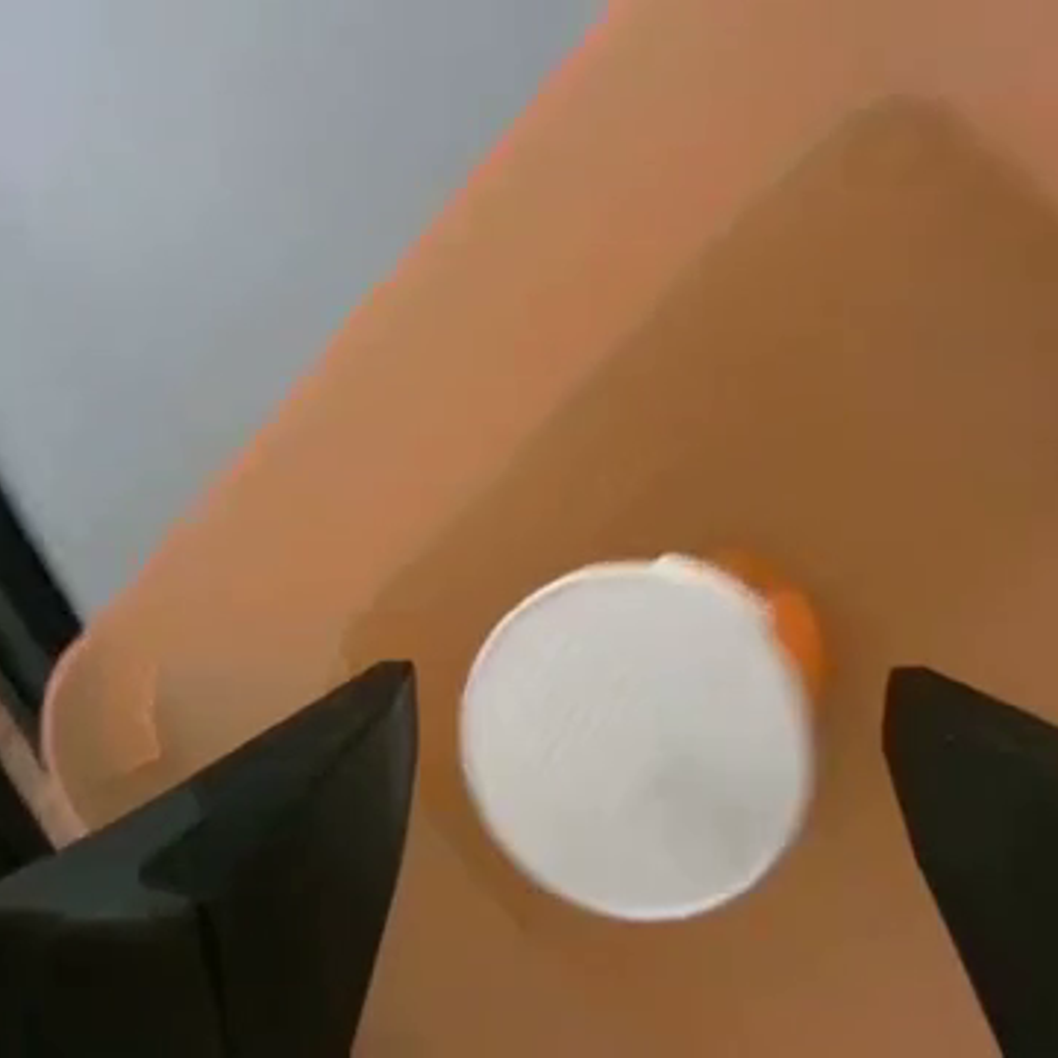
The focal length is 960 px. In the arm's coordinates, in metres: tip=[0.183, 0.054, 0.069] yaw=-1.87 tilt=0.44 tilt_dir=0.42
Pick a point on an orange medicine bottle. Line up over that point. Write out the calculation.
Orange medicine bottle: at (645, 733)
Spot straight below the gripper: (681, 683)
Gap right in the picture ≈ -0.005 m
Gap up in the picture ≈ -0.007 m
Picture right, in the arm's axes = (cos(yaw), sin(yaw)) = (cos(-1.87), sin(-1.87)) = (-0.295, -0.956)
Picture up, in the arm's axes = (-sin(yaw), cos(yaw)) = (0.956, -0.295)
Move = gap right × picture right + gap up × picture up = -0.005 × (-0.295, -0.956) + (-0.007) × (0.956, -0.295) = (-0.005, 0.007) m
Target = tip + move = (0.183, 0.054) + (-0.005, 0.007) = (0.178, 0.061) m
Length of the move = √((-0.005)² + 0.007²) = 0.009 m
Lined up already (within 0.02 m)? 0.009 < 0.02, so yes
